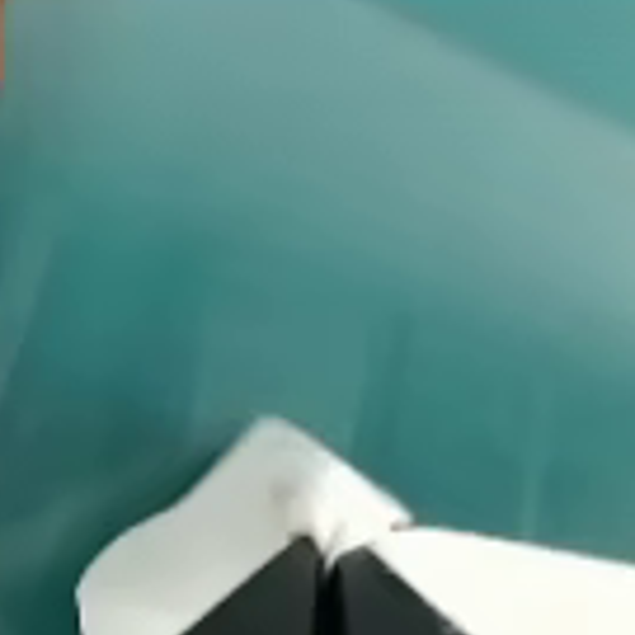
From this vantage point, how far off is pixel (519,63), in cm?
70.3cm from the camera.
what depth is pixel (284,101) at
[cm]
Pixel (284,101) sits about 61.4cm away.
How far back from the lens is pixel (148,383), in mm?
It's about 537mm away.
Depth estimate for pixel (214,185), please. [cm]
It's about 58.1cm away.
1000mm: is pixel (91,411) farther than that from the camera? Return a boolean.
False
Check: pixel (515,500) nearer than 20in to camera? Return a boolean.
False
